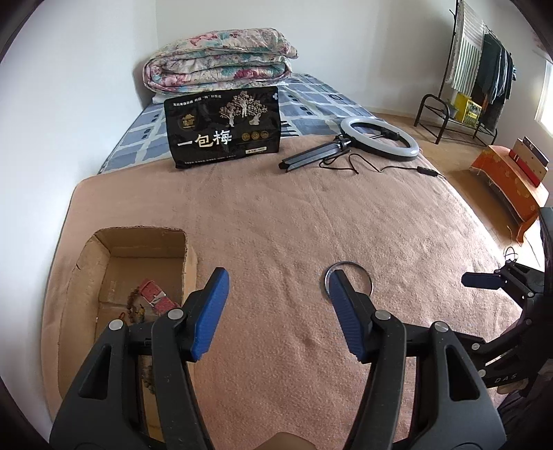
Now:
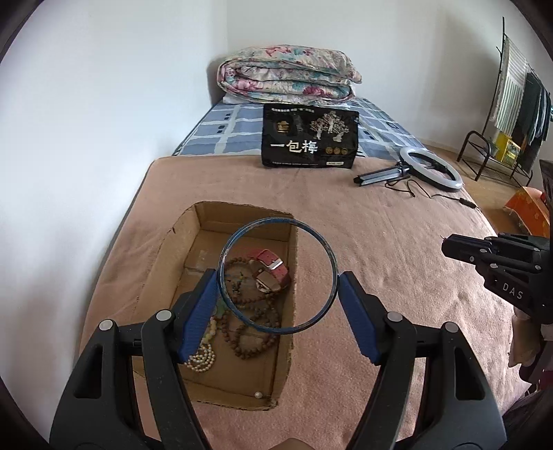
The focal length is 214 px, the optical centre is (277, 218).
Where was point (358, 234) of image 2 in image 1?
[281, 235]
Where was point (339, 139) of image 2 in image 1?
[256, 122]
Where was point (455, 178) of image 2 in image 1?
[409, 145]
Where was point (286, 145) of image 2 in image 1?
[194, 142]
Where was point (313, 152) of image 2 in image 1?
[227, 142]
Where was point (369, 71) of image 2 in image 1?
[310, 45]
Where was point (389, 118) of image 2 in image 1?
[332, 91]
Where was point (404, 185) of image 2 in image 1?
[344, 162]
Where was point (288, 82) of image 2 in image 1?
[217, 70]
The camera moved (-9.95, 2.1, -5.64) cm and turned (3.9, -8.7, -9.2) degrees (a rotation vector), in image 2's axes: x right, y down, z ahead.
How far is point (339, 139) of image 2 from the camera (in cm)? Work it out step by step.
Same point in image 1: (256, 122)
Lens distortion: too large to triangulate
Estimated depth: about 48.0 cm
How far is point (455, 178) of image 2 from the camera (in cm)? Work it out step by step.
Same point in image 1: (409, 145)
Lens distortion: too large to triangulate
Estimated depth: about 53.9 cm
